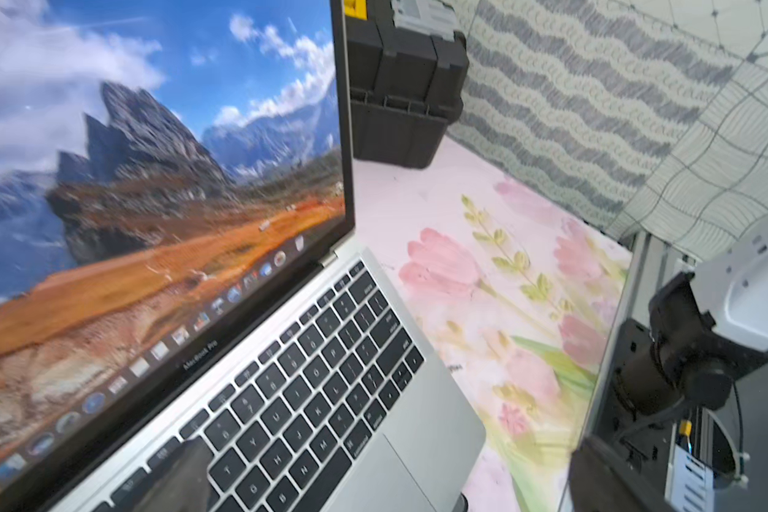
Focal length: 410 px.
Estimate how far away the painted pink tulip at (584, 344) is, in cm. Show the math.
Actual size ≈ 5.5 cm
Endpoints: (560, 329), (602, 356)
Size in the image = √((602 - 560)² + (356 - 329)²) = 50 px
Distance = focal length · actual size / size in the image = 410 · 5.5 / 50 = 45.1 cm
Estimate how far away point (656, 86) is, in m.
0.559
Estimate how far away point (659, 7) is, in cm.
52.0
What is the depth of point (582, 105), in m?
0.623
